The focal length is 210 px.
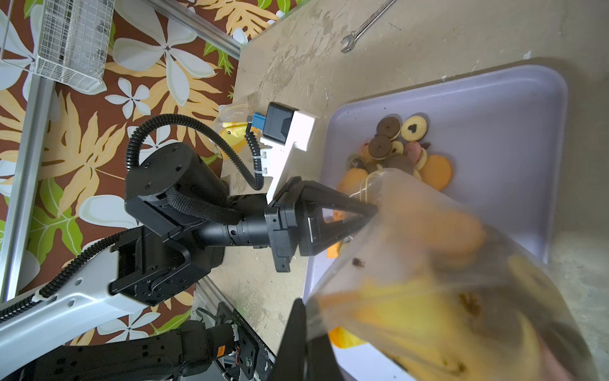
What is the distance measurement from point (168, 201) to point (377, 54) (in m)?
0.345

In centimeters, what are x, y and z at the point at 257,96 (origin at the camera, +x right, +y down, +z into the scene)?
(-12.7, -24.3, 59.5)

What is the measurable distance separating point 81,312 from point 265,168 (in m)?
0.220

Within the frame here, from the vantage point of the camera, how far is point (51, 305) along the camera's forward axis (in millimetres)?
202

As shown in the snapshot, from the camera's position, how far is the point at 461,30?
0.255 metres

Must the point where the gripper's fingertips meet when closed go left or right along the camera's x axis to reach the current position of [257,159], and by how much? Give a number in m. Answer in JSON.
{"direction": "left", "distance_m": 0.048}

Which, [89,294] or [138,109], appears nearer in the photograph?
[89,294]

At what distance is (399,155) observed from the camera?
272 millimetres

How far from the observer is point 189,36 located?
0.666m

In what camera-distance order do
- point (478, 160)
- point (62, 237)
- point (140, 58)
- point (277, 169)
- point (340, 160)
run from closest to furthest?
point (277, 169) → point (478, 160) → point (340, 160) → point (62, 237) → point (140, 58)

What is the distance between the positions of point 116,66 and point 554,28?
2.700ft

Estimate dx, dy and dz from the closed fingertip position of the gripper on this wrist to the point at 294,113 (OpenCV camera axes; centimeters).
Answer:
(-0.8, -11.4, 9.7)

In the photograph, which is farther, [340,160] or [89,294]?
[340,160]

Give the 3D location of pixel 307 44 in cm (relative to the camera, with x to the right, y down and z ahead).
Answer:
(1.1, -29.2, 46.1)

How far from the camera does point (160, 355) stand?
1.258ft

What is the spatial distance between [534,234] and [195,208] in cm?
30.5

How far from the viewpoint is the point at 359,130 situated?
13.33 inches

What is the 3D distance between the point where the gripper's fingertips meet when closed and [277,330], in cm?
40.0

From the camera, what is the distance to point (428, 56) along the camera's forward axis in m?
0.280

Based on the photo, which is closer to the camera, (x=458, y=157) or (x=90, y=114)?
(x=458, y=157)

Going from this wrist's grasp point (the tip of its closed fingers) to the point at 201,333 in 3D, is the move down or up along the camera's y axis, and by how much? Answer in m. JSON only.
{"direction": "down", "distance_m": 0.241}

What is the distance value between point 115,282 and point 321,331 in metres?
0.236

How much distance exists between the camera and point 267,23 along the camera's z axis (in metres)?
0.623

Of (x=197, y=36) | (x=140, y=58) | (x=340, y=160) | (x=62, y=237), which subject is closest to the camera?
(x=340, y=160)

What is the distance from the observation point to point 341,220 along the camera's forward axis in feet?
0.767

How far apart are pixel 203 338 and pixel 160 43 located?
0.736 meters

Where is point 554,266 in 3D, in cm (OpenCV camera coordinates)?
(21.8, 6.2, 18.4)
